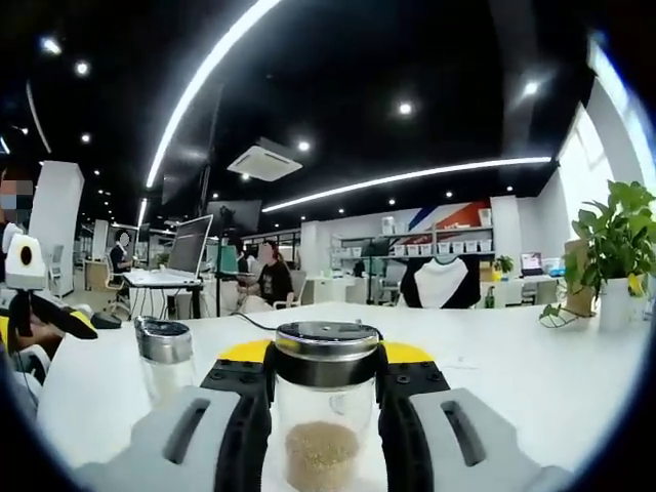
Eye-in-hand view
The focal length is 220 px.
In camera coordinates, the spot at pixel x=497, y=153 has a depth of 276 centimetres.
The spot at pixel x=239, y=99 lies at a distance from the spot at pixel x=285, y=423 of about 303 centimetres.
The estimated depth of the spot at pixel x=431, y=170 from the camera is 322 centimetres.
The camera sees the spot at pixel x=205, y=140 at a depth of 58 centimetres.
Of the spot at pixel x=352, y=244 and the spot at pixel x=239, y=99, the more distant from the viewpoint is the spot at pixel x=352, y=244.
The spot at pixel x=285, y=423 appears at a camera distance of 8 centimetres.
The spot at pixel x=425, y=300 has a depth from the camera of 99 centimetres.
